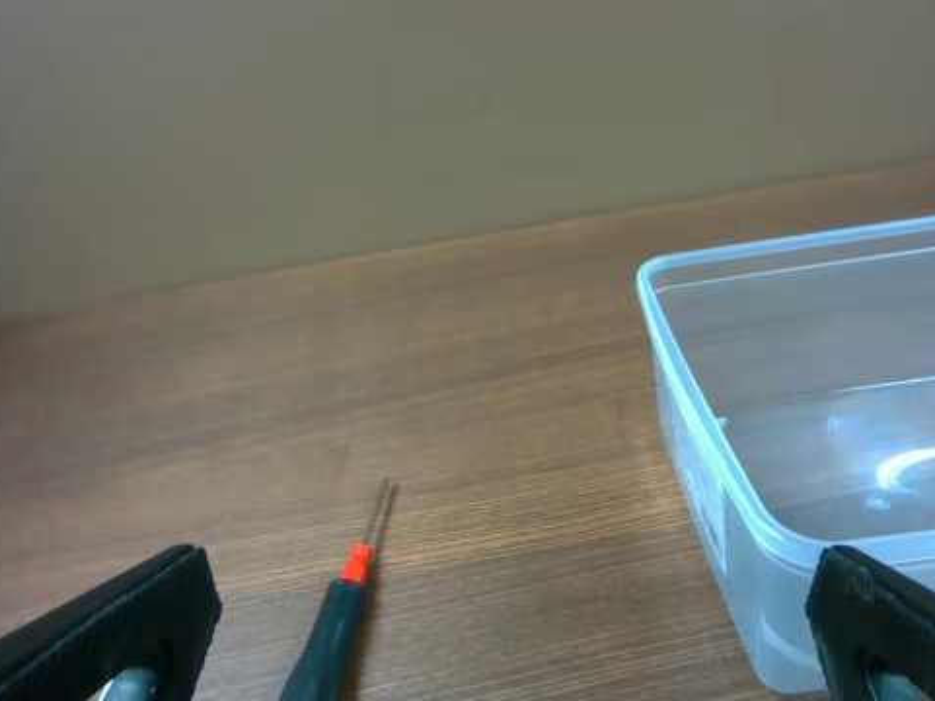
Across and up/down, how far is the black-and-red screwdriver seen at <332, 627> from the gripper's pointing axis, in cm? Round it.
8 centimeters left, 15 centimeters down
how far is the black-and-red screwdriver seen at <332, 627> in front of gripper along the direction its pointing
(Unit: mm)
116 millimeters
